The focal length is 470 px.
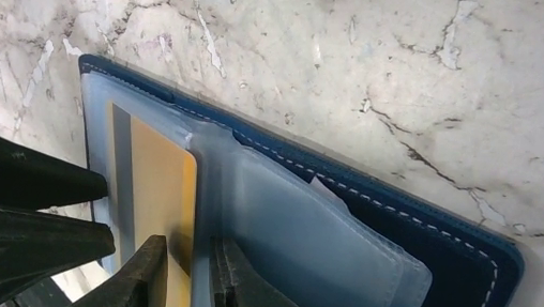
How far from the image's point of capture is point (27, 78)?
22.9cm

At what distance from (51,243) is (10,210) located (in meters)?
0.02

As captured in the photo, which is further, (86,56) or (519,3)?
(86,56)

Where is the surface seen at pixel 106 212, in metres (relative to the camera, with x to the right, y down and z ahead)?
(-0.068, 0.024, 0.183)

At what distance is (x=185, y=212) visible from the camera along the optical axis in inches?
5.47

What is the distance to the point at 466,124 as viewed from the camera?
9.2 cm

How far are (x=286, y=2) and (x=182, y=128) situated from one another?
0.148 ft

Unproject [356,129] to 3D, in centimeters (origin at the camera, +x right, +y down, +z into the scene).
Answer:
(1.8, -0.5, 10.9)

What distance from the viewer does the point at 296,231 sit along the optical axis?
0.12 meters

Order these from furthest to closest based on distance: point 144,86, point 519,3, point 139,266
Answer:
point 144,86 > point 139,266 > point 519,3

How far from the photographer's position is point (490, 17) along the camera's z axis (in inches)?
3.35

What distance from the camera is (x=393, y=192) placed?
0.348ft

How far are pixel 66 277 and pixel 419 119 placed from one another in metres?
0.26

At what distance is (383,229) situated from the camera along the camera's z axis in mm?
108

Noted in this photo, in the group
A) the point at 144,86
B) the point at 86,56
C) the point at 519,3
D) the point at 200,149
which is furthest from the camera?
the point at 86,56

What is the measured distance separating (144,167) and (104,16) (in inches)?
2.29

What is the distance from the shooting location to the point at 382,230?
10.8 cm

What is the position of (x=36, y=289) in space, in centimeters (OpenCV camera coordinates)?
(-18.5, 10.7, 33.8)

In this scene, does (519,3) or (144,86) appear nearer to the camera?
(519,3)

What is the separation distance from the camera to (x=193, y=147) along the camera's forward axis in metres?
0.13

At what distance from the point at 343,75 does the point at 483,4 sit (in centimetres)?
3.1

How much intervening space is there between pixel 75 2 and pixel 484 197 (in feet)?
0.52

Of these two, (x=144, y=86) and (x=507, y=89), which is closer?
(x=507, y=89)
